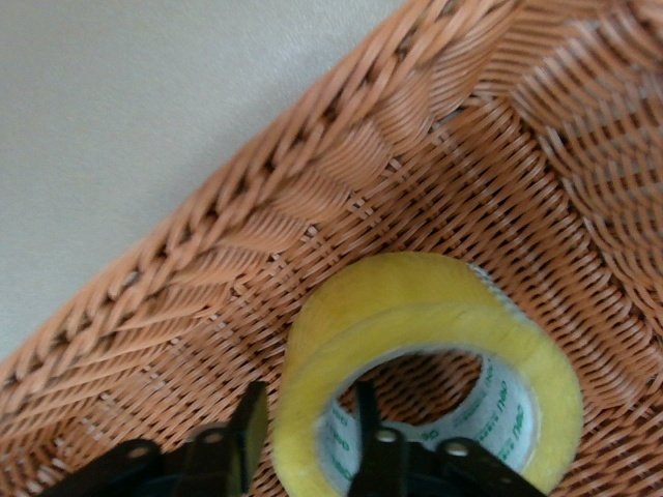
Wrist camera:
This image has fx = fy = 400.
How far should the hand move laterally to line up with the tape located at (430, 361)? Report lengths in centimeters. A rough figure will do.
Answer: 6 centimeters right, approximately.
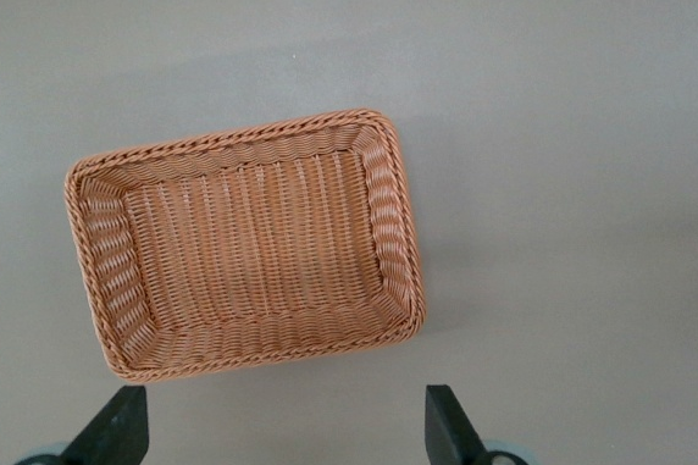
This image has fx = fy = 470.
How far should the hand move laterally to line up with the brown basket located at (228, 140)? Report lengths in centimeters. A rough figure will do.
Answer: 8 centimeters left, approximately.
